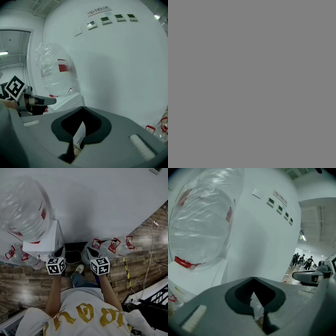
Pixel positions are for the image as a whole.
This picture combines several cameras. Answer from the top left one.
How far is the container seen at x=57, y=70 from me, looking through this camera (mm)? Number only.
324
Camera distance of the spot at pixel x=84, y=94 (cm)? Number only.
48.6
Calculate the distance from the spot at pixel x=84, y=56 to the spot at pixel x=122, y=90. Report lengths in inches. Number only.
15.7
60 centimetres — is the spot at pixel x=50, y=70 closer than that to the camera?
Yes.
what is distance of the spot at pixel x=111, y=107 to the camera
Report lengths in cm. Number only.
38.2
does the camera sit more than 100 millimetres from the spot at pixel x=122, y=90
Yes.
